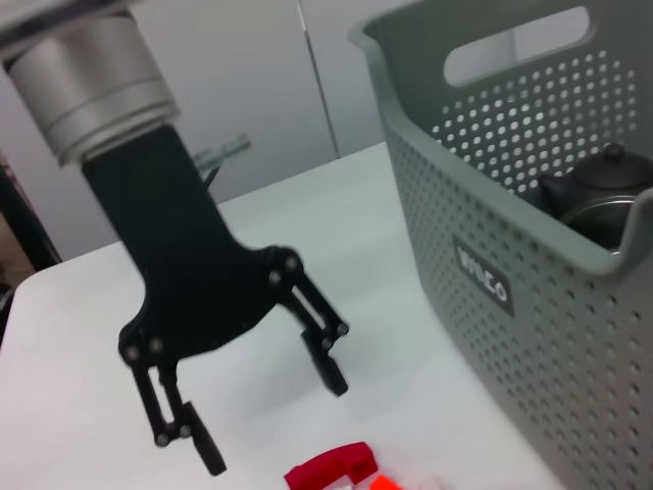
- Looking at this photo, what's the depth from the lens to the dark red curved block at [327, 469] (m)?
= 0.336
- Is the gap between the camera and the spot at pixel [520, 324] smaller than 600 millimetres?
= yes
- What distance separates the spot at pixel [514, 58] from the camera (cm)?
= 74.3
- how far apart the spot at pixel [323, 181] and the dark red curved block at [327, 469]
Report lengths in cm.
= 38.6
